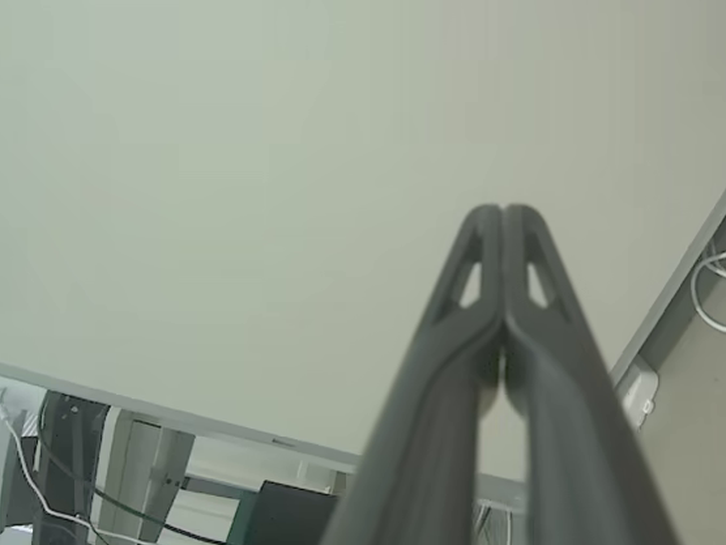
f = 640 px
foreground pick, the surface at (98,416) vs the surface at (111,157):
The surface at (111,157)
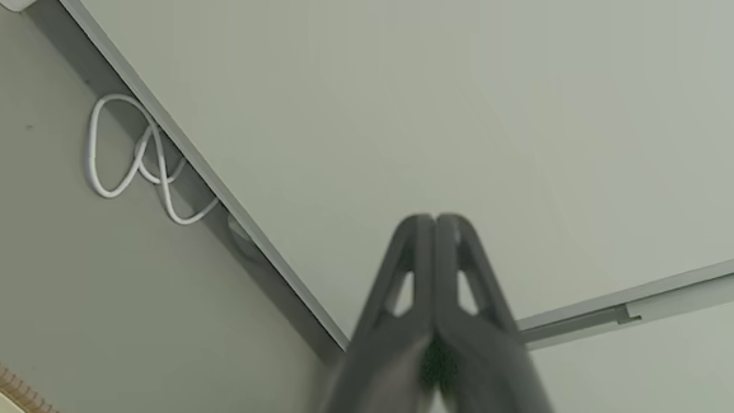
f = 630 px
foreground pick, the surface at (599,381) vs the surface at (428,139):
The surface at (428,139)
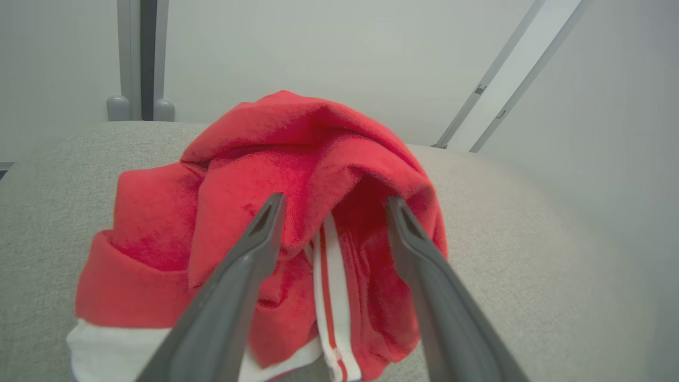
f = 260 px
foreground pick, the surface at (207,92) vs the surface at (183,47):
The surface at (183,47)
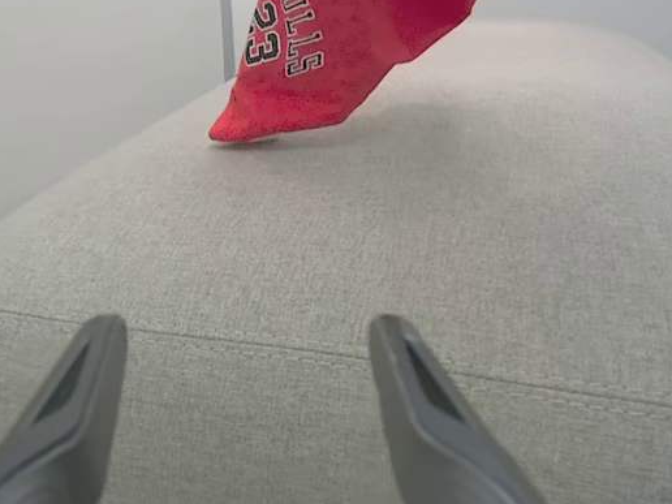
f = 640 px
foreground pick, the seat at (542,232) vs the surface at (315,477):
The surface at (315,477)
